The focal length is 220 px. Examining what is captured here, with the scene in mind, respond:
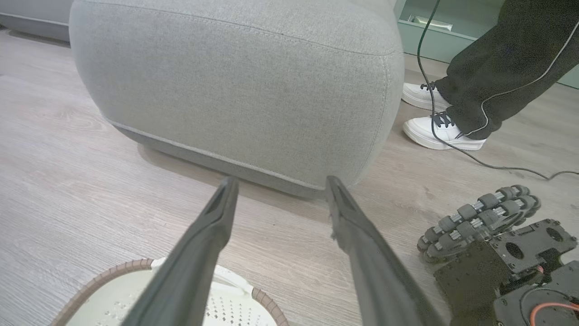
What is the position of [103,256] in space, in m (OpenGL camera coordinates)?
(-0.317, -0.174, -0.372)

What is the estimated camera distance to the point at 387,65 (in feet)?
0.90

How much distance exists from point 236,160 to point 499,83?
0.70 metres

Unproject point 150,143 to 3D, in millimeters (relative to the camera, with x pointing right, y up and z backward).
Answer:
(-282, 26, -454)

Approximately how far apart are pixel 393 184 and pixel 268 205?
33.1 cm

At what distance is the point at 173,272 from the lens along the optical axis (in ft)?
0.20

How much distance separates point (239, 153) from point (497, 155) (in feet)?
2.85

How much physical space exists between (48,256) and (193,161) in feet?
0.95

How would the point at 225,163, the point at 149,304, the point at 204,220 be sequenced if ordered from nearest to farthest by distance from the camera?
1. the point at 149,304
2. the point at 204,220
3. the point at 225,163

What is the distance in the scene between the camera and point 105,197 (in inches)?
17.77

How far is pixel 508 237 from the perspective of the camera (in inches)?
11.54

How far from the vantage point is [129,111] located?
39.7cm

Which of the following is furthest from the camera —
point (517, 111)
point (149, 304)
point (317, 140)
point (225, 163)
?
point (517, 111)

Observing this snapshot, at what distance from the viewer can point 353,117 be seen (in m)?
0.29

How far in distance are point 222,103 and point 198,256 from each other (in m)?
0.28

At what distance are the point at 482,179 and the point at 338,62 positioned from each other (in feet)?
2.16

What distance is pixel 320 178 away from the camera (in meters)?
0.36

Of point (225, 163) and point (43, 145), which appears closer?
point (225, 163)

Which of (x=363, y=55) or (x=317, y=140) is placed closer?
(x=363, y=55)

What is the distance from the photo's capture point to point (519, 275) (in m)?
0.27

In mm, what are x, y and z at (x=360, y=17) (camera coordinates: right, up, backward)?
(99, 189, -298)

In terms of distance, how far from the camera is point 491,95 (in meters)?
0.58
